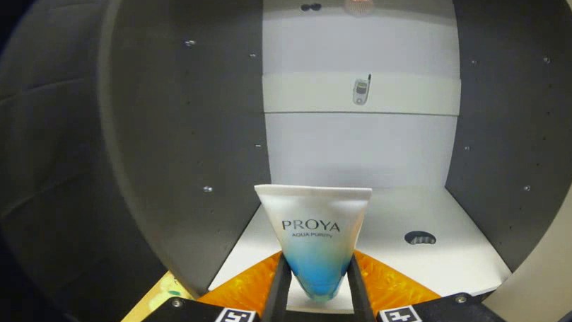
In three-dimensional space, how far apart are the spot at (490, 225) and the mobile phone near (361, 90)?
A) 30 cm B) 20 cm C) 9 cm D) 13 cm
A

Need depth of the spot at (338, 31) from the camera.
A) 29 cm B) 50 cm
A

Tell me the distance from the viewpoint to the mobile phone near (361, 90).
A) 32 cm B) 18 cm
A

I'd like the distance from the camera to the spot at (165, 236).
A) 26 cm B) 17 cm
B

Which one is less deep in the scene, the spot at (256, 77) or the spot at (302, 174)?
A) the spot at (302, 174) B) the spot at (256, 77)
B

How far back from the lens is the spot at (463, 44)?
A) 15 cm B) 23 cm
B

Depth estimate for the spot at (490, 225), please.
A) 6 cm B) 9 cm C) 19 cm D) 13 cm
C

The spot at (376, 220) is how far from the camera?
A) 46 cm B) 116 cm C) 29 cm D) 73 cm
C

